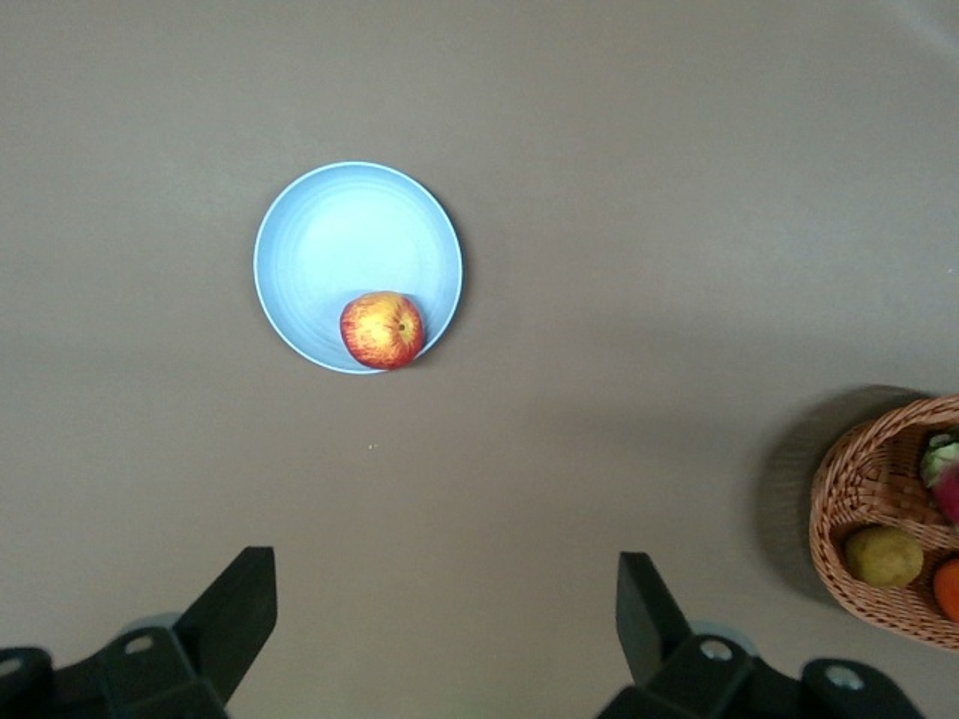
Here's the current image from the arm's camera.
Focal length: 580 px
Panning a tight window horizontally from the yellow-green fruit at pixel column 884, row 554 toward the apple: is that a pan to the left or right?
left

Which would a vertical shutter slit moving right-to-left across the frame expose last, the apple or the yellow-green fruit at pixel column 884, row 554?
the apple

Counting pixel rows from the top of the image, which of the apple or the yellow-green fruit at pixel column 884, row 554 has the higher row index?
the yellow-green fruit

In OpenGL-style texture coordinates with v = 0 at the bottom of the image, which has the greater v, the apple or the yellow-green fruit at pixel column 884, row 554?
the apple

